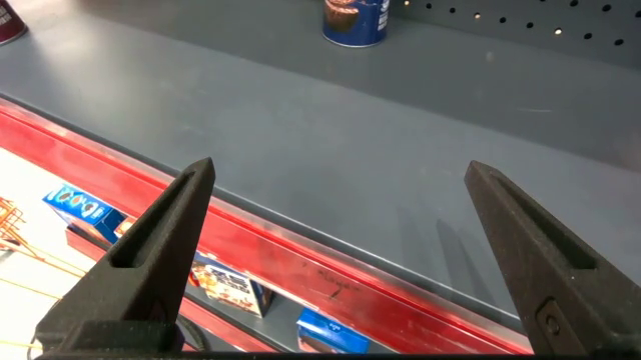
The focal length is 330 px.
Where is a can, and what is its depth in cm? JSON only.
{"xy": [355, 18], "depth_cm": 29.9}
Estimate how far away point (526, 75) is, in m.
0.288
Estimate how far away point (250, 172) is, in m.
0.222
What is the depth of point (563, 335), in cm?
7.5
